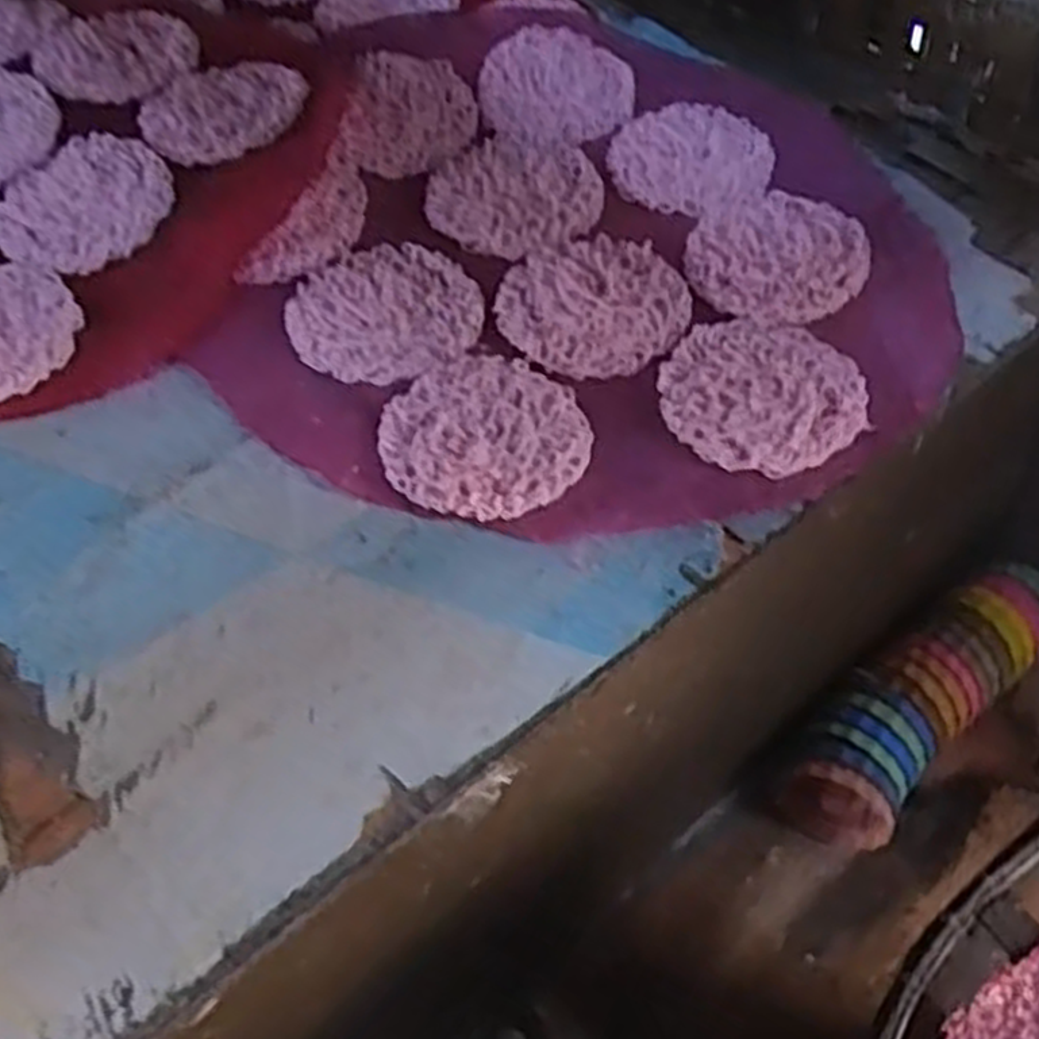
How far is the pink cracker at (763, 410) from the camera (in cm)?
43.5
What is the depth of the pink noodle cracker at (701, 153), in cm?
52.6
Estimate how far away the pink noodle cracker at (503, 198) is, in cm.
50.9
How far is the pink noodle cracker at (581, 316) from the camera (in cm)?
46.4
